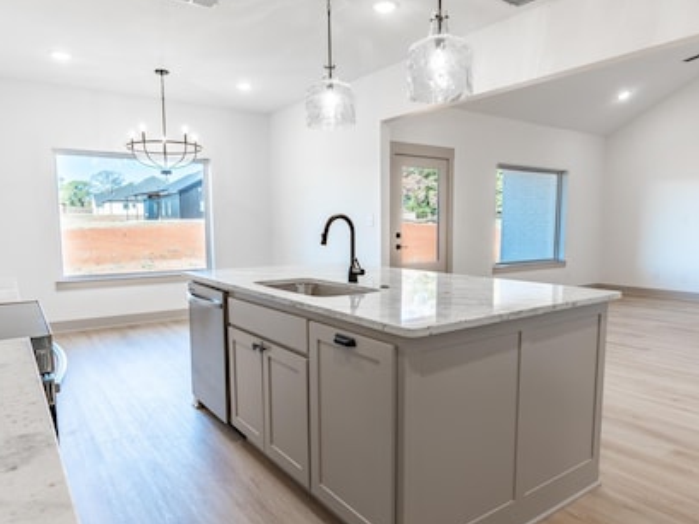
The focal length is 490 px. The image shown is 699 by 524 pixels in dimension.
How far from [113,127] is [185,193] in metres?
1.13

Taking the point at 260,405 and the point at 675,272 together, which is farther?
the point at 675,272

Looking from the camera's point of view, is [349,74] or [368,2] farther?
[349,74]

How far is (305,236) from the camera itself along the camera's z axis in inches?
247

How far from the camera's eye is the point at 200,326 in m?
3.06

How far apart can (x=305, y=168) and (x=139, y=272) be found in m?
2.42

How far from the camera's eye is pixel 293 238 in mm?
6499

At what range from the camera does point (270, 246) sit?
22.7ft

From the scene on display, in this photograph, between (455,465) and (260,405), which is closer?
(455,465)

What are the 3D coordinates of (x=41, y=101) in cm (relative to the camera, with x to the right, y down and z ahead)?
(-328, -171, 524)

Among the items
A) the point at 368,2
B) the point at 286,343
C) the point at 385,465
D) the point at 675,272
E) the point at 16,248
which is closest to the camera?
the point at 385,465

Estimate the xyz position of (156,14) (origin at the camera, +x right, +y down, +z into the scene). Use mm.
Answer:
(-1404, -1794, 3600)

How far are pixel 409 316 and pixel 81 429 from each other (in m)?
2.37

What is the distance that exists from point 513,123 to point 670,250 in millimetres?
3173

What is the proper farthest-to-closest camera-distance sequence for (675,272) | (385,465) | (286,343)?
1. (675,272)
2. (286,343)
3. (385,465)

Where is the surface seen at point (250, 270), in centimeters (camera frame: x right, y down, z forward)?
(-65, 6, 319)

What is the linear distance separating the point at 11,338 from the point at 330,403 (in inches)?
42.4

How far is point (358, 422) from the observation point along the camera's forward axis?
5.73 ft

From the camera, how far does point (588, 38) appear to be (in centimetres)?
335

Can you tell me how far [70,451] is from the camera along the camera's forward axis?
263 cm

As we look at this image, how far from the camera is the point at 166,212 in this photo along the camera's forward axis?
6.24 m

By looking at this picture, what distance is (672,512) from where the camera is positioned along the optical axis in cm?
208

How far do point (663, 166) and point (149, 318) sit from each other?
7.76 metres
